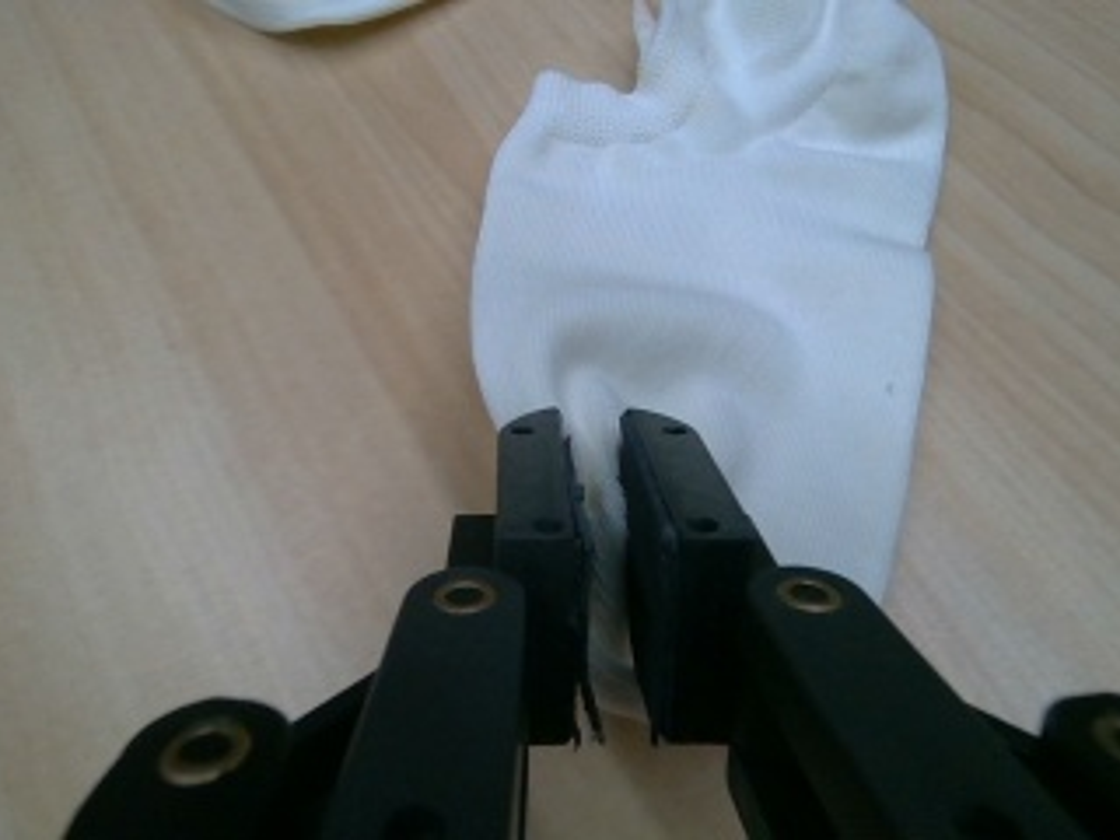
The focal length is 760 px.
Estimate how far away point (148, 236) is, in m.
0.155
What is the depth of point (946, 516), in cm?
12.8
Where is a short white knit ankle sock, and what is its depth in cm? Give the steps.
Location: (705, 271)
Edges: (477, 355), (925, 355)
Size in pixels = 925 - 477 = 448 px
True size ≈ 7.3 cm
Depth = focal length × true size / size in pixels = 760 × 7.3 / 448 = 12.4 cm
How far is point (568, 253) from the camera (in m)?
0.134
